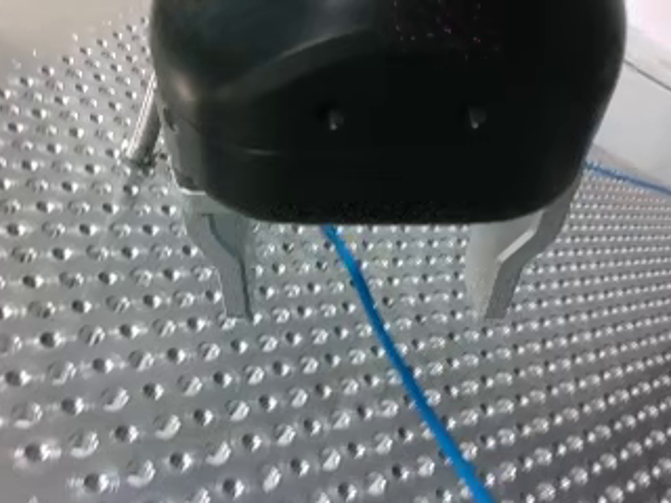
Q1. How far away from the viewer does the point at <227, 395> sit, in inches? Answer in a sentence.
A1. Relative to the camera, the point at <227, 395> sits at a depth of 9.5 inches.

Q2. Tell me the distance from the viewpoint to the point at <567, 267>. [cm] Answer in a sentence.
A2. The range from the camera to the point at <567, 267> is 46.8 centimetres.

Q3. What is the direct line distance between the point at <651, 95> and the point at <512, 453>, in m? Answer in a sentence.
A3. The vector from the point at <651, 95> to the point at <512, 453> has a length of 1.024 metres.

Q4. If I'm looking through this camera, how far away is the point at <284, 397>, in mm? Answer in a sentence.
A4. Along the camera's viewing axis, the point at <284, 397> is 253 millimetres out.

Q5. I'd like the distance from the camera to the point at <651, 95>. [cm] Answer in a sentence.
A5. The range from the camera to the point at <651, 95> is 112.9 centimetres.

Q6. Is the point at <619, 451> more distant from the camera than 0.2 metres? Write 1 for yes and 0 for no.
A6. 1

